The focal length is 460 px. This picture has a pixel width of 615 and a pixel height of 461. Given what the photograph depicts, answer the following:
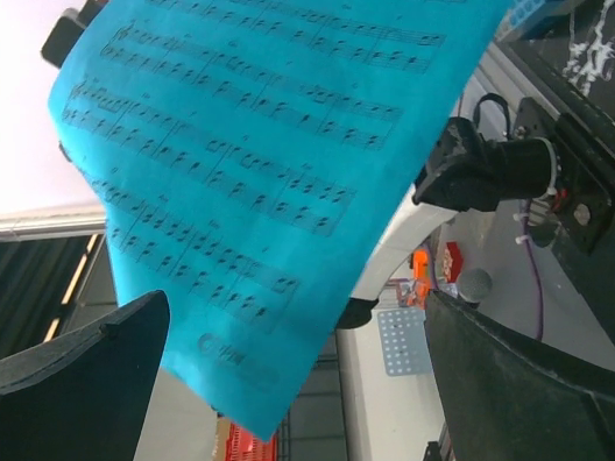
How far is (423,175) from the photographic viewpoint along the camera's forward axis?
18.41 inches

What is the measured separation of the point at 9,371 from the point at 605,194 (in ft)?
1.470

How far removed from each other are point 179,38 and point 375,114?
11.2 centimetres

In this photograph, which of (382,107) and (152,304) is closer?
(152,304)

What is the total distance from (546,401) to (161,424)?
294.3 cm

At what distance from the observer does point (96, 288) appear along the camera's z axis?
3.558m

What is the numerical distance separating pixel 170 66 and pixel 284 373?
150 millimetres

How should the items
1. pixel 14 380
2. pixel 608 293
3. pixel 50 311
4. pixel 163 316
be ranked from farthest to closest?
pixel 50 311 → pixel 608 293 → pixel 163 316 → pixel 14 380

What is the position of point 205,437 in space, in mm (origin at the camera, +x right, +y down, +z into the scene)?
(-580, 1175, 2550)

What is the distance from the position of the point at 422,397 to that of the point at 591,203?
2158mm

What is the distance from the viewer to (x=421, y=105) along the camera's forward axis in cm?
16.3

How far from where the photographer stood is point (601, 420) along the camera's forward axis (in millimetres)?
62

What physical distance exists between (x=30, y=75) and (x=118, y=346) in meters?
0.750

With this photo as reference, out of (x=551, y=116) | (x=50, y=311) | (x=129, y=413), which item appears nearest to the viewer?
(x=129, y=413)

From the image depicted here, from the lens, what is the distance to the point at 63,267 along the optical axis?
3.413 m

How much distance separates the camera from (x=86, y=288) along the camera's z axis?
11.701 ft

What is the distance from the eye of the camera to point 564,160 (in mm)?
454

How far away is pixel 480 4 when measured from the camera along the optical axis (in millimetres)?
174

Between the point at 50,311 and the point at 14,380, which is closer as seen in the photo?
the point at 14,380

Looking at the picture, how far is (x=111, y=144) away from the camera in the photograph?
0.683 ft

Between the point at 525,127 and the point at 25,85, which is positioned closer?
the point at 525,127

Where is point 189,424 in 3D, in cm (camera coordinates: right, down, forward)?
(-69.1, 113.2, 262.1)

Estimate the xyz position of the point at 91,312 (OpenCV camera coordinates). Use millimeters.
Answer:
(-1629, 619, 3386)
